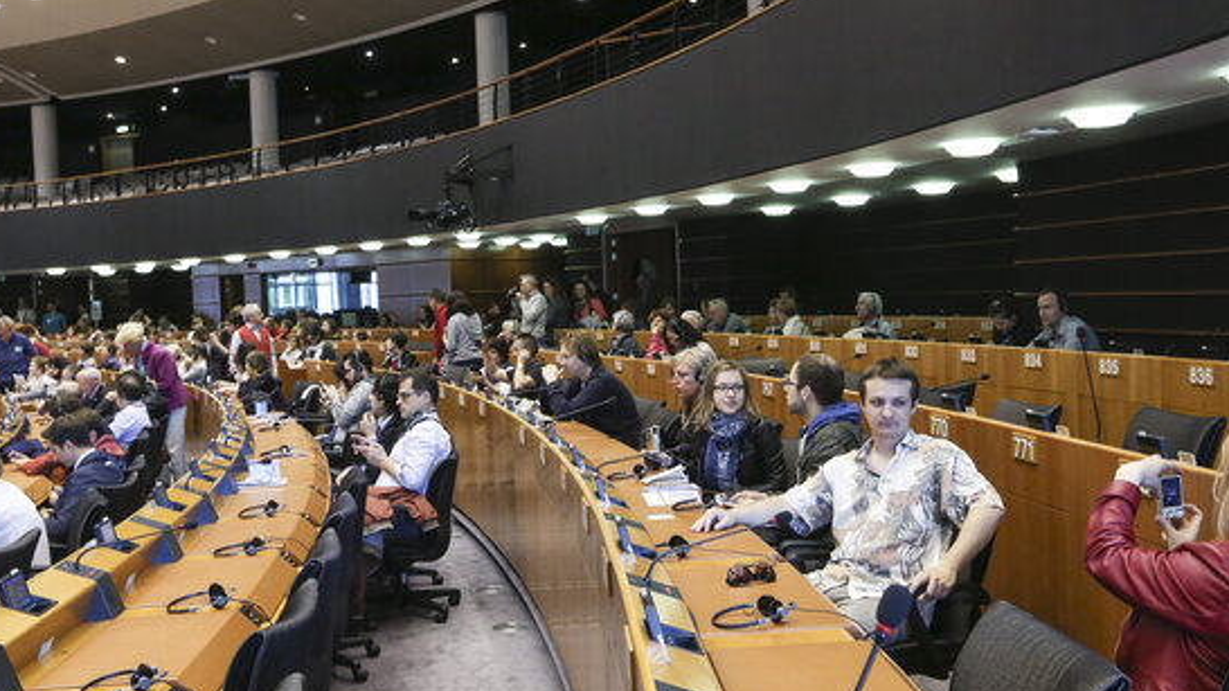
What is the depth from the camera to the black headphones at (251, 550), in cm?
403.3
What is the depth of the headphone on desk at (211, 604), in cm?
332.4
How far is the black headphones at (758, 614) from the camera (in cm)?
250.2
